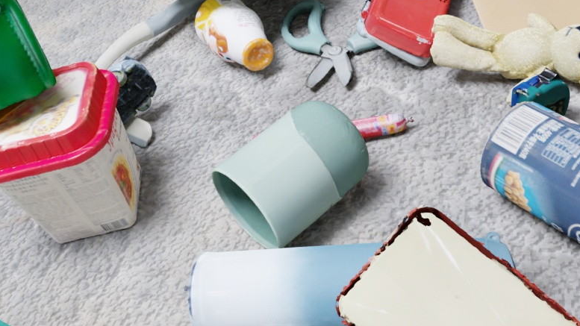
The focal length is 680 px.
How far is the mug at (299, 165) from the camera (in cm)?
56.1
